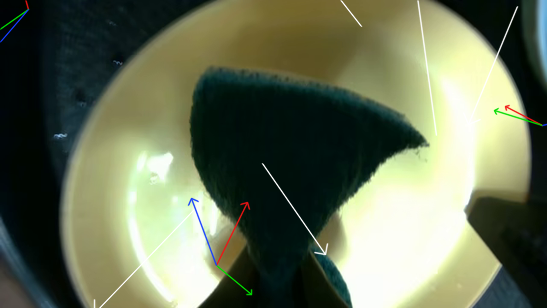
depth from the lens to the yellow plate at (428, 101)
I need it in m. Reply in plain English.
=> The yellow plate at (428, 101) sits about 0.116m away.
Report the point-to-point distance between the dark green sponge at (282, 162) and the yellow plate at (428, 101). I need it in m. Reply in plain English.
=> roughly 0.079m
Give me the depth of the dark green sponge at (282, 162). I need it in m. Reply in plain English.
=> I'd estimate 0.075m.
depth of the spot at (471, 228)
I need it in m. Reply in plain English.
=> 0.138m, roughly.
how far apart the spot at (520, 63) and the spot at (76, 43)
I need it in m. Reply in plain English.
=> About 0.175m, straight-line.
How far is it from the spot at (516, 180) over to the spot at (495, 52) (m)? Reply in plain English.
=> They're about 0.063m apart.
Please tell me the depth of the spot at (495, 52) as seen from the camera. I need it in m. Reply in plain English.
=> The camera is 0.116m from the spot at (495, 52).
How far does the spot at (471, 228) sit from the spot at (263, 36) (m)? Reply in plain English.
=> Estimated: 0.136m.
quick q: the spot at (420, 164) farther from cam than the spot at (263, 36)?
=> Yes.
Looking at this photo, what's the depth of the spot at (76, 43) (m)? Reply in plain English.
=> Roughly 0.090m from the viewpoint.
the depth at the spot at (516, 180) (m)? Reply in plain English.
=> Its depth is about 0.134m.
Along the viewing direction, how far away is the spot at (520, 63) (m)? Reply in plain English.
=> It's roughly 0.119m from the lens.
